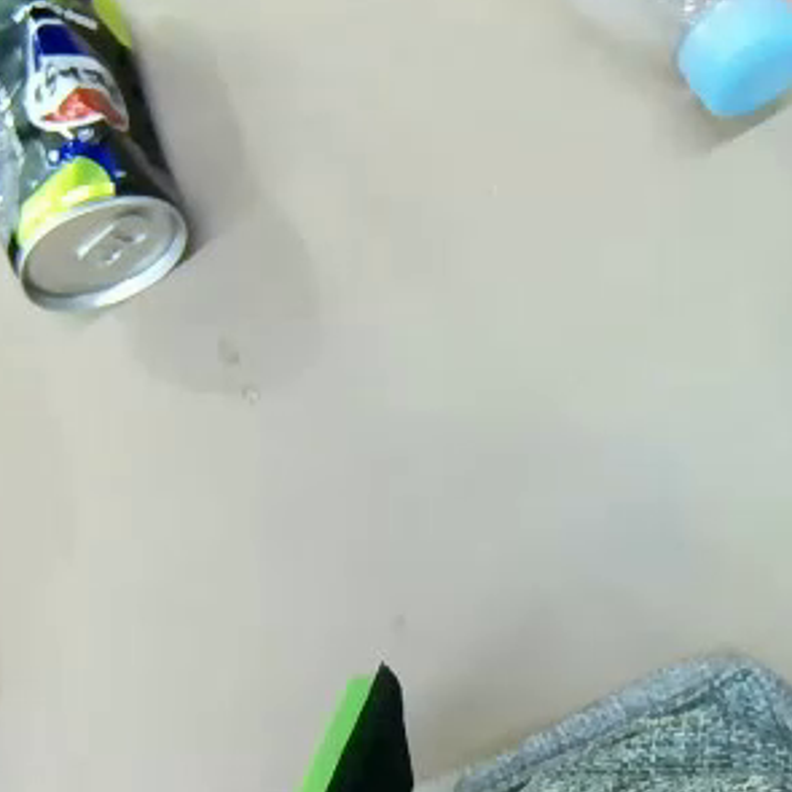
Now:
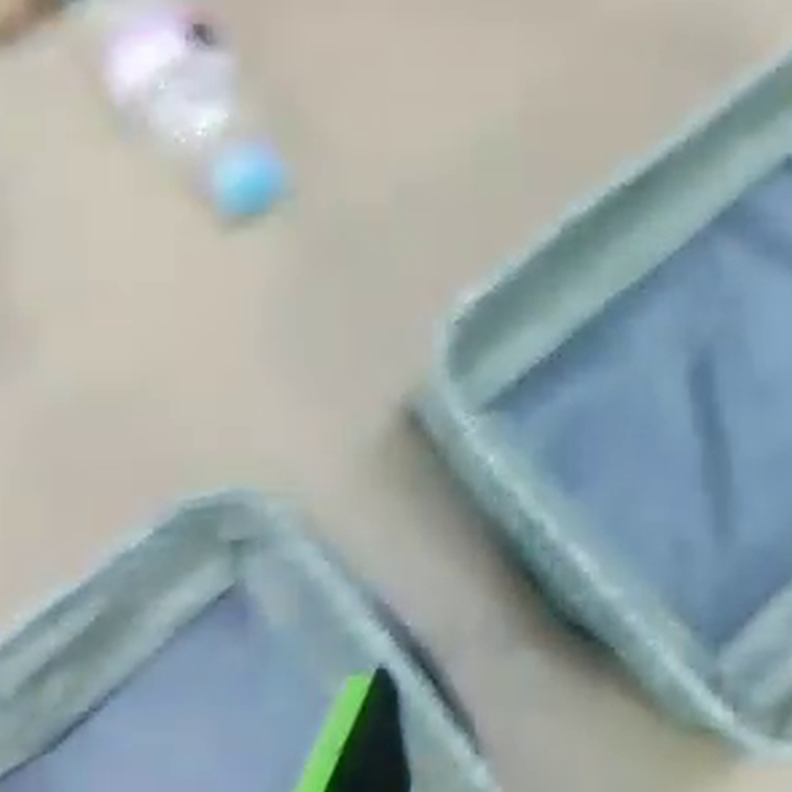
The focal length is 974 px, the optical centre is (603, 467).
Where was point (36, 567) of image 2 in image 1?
[300, 720]
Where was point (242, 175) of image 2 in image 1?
[748, 44]
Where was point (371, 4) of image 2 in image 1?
out of view
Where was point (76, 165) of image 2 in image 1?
[412, 8]
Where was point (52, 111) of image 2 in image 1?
out of view
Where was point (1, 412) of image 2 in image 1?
[254, 436]
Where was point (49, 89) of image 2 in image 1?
out of view
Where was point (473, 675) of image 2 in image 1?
out of view
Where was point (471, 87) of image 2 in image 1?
out of view
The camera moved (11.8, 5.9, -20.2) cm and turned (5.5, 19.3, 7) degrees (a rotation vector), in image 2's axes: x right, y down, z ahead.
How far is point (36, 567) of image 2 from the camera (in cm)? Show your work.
Same point in image 1: (300, 720)
Lens distortion: too large to triangulate
Depth by eye ~ 40.8 cm
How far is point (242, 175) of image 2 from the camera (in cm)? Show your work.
Same point in image 1: (748, 44)
Lens distortion: too large to triangulate
Depth by eye ~ 42.1 cm
